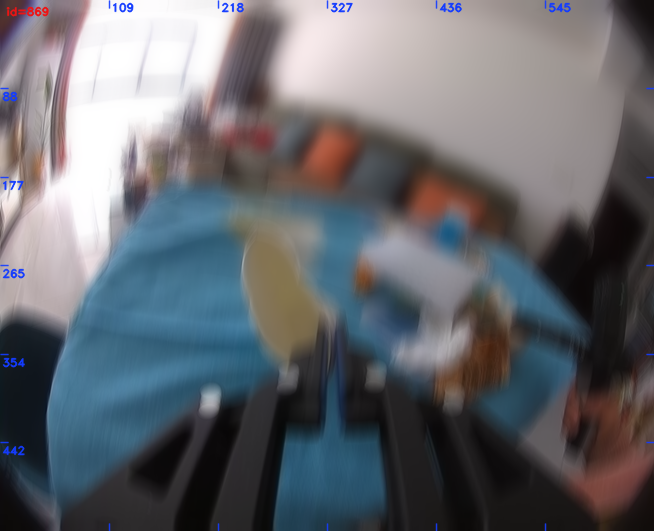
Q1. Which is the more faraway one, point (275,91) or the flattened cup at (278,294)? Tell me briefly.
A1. Farther: point (275,91)

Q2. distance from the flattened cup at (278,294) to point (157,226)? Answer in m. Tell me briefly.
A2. I'd say 0.232 meters.

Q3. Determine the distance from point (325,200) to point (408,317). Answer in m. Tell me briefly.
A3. About 0.269 meters apart.

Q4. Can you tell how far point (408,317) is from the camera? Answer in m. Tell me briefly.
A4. 0.274 meters or so.

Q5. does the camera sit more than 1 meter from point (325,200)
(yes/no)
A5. No

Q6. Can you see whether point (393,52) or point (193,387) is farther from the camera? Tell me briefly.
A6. The farther one is point (393,52).

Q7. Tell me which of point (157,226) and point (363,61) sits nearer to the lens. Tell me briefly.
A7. Point (157,226) is the nearer one.

